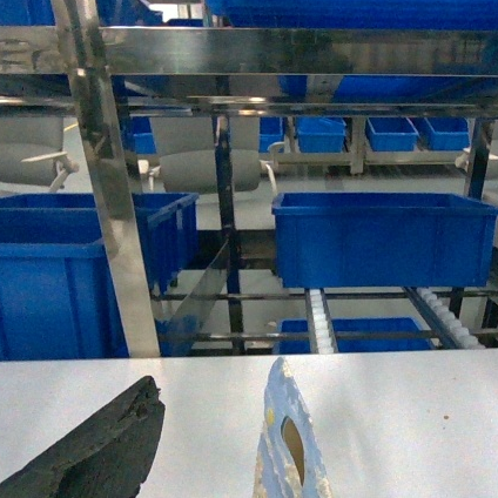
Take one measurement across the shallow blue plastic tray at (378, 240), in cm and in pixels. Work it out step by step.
Physical span ≈ 43.7 cm
Endpoints: (276, 240), (491, 240)
Span in the image = 491 - 276 = 215 px
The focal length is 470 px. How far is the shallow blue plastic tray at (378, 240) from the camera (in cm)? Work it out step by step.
Depth = focal length · physical span / span in the image = 470 · 43.7 / 215 = 95.5 cm
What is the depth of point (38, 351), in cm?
63.1
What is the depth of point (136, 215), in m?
0.49
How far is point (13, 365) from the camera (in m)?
0.55
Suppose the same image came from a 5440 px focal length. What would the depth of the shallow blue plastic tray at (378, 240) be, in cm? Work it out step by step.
Depth = focal length · physical span / span in the image = 5440 · 43.7 / 215 = 1105.7 cm
